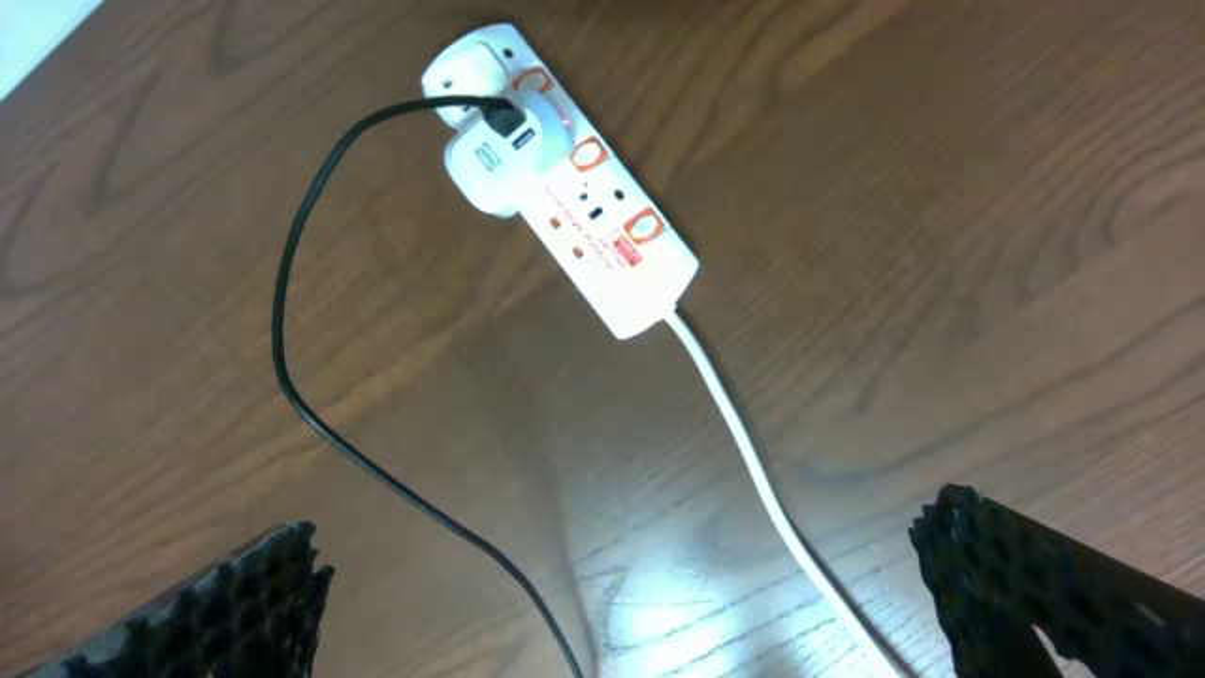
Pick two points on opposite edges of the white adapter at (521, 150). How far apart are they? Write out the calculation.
Real span ~ 20.4 cm
Endpoints: (442, 51), (657, 321)
Span in pixels = sqrt((657 - 442)**2 + (321 - 51)**2) = 345 px
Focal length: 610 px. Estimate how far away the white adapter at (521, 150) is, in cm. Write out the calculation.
Distance from the camera = focal length * real span / span in pixels = 610 * 20.4 / 345 = 36.1 cm
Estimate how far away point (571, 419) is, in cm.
38.8
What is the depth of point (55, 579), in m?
0.450
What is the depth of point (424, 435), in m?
0.403
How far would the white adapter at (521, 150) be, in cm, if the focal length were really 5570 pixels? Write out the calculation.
Distance from the camera = focal length * real span / span in pixels = 5570 * 20.4 / 345 = 329.4 cm
